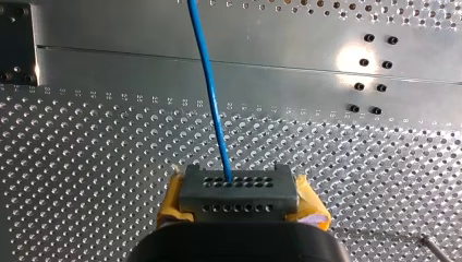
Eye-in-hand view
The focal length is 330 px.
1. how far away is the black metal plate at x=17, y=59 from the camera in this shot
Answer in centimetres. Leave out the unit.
41.6
